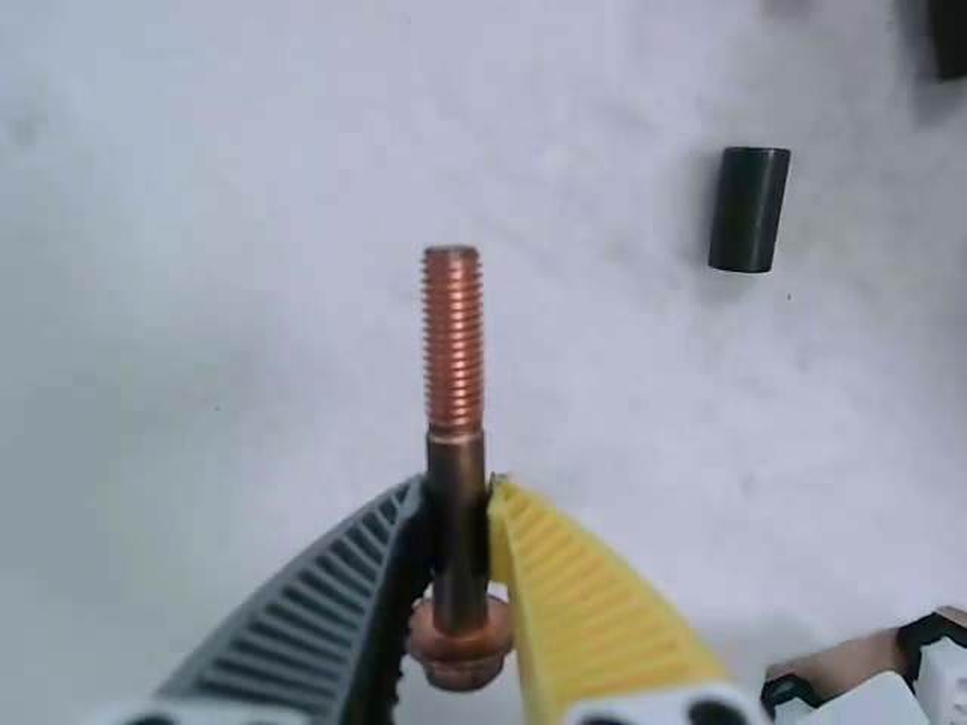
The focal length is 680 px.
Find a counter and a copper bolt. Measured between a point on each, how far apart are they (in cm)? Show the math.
Counter: pixel (182, 227), depth ≈ 22.7 cm
Copper bolt: pixel (452, 363), depth ≈ 11.1 cm
Gap across the image ≈ 10.6 cm
Depth gap = 22.7 − 11.1 = 11.6 cm
Total distance = √(gap across the image² + depth gap²) = √(10.6² + 11.6²) = 15.7 cm
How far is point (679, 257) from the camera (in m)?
0.21
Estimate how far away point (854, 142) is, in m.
0.20
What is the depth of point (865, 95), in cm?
19.4
